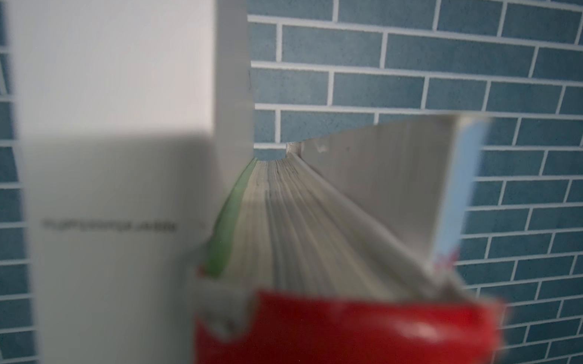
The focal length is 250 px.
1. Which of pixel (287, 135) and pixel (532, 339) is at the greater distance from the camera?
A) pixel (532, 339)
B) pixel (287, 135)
A
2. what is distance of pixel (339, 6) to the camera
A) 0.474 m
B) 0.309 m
B
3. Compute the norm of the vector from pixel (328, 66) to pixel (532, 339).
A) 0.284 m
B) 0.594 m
B
